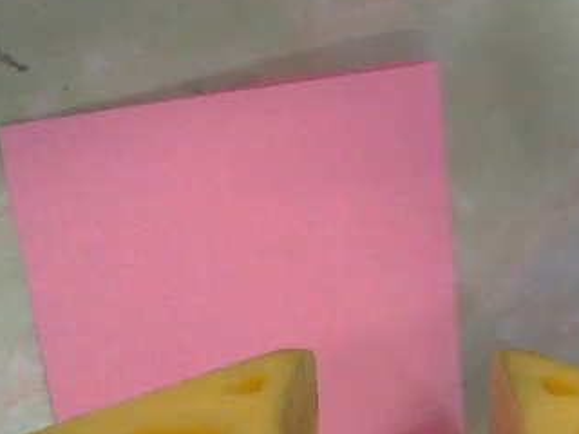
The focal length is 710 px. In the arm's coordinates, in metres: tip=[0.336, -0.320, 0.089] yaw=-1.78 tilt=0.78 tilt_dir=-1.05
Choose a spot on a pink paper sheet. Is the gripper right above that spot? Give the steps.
Pink paper sheet: at (203, 232)
Going straight down, the gripper lands at: (205, 247)
Error right in the image ~ -0.001 m
Error up in the image ~ 0.004 m
Image right, in the arm's axes = (cos(yaw), sin(yaw)) = (cos(-1.78), sin(-1.78)) = (-0.208, -0.978)
Image up, in the arm's axes = (-sin(yaw), cos(yaw)) = (0.978, -0.208)
Move = error right * image right + error up * image up = -0.001 * (-0.208, -0.978) + 0.004 * (0.978, -0.208) = (0.004, 0.000) m
Goal = tip + move = (0.336, -0.320) + (0.004, 0.000) = (0.340, -0.320) m
Distance to move = sqrt(0.004**2 + 0.000**2) = 0.004 m
Lined up (within 0.02 m)? 0.004 < 0.02, so yes
